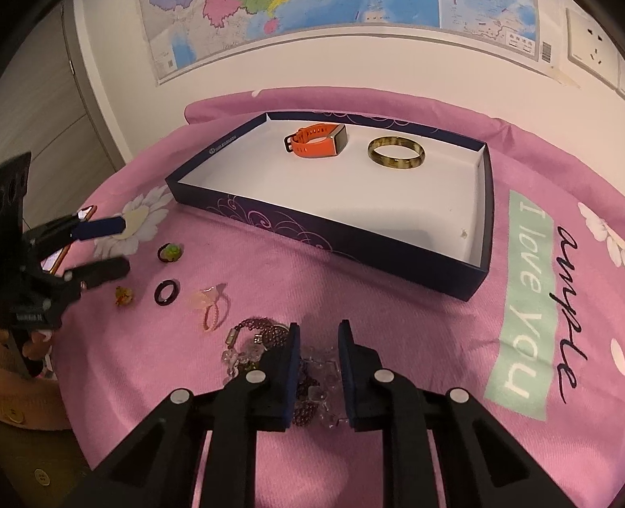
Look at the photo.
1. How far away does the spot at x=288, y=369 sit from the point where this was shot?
82mm
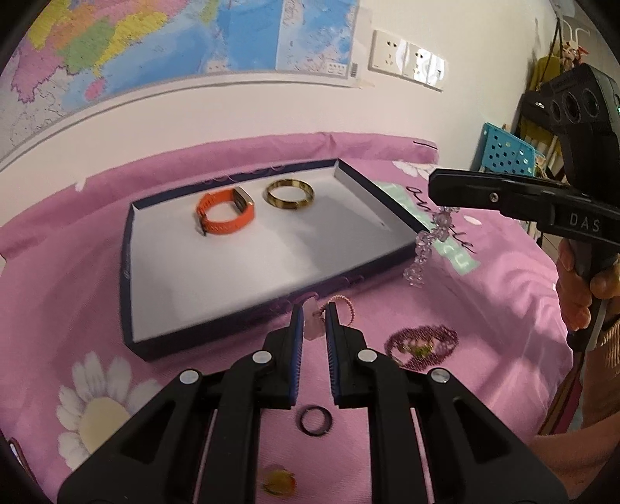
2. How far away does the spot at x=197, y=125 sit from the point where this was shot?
291mm
